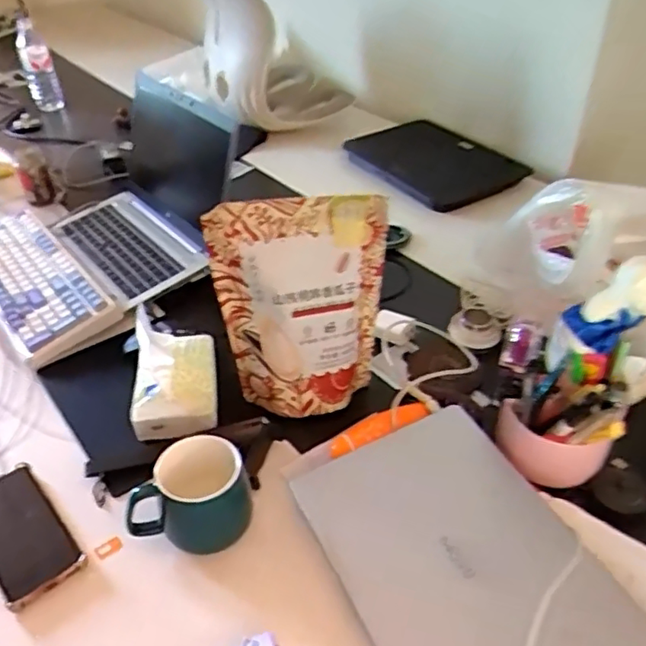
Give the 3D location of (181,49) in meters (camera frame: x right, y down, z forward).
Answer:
(-0.401, -0.778, 1.740)

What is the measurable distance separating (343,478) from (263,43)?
3.431ft

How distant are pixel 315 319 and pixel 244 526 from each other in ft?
0.779

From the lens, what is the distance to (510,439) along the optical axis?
0.661m

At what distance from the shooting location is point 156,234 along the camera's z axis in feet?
3.562

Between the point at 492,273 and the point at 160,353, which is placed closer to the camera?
the point at 160,353

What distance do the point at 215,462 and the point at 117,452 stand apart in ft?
0.502

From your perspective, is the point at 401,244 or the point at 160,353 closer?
the point at 160,353

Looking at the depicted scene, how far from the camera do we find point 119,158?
4.383 feet

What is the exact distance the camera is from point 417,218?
1167 mm

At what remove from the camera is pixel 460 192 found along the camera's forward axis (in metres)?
1.183

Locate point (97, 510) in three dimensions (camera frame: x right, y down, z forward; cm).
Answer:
(-24.7, 20.4, 67.0)

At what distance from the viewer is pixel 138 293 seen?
957 mm

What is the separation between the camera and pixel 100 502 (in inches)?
26.60

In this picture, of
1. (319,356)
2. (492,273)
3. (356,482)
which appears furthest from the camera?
(492,273)

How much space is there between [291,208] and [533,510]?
1.292ft

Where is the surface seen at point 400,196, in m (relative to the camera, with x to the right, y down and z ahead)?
(0.158, -0.257, 1.248)

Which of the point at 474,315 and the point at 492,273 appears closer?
the point at 474,315

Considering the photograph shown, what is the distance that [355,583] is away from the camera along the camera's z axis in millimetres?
588

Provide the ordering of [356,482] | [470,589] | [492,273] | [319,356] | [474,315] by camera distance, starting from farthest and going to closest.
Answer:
[492,273], [474,315], [319,356], [356,482], [470,589]

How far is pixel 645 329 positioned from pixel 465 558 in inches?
13.13

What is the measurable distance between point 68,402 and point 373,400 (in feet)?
1.318

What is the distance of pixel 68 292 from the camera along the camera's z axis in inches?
36.43
